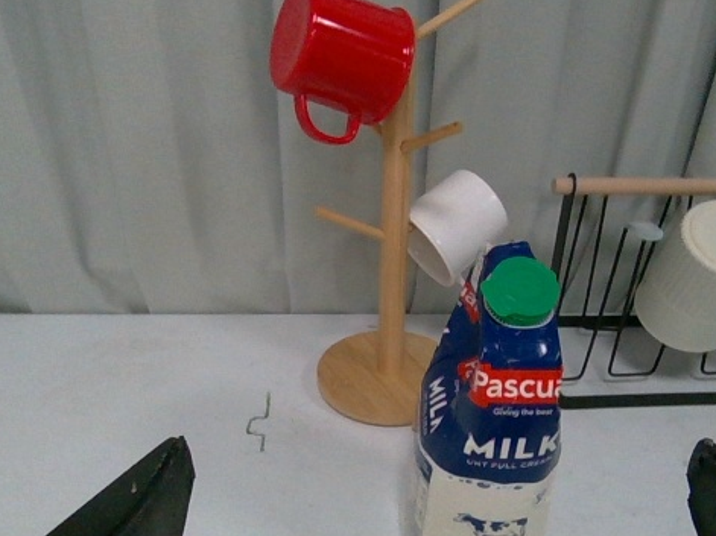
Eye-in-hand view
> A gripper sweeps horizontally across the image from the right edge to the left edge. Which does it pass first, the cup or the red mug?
the cup
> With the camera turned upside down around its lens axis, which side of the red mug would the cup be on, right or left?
left
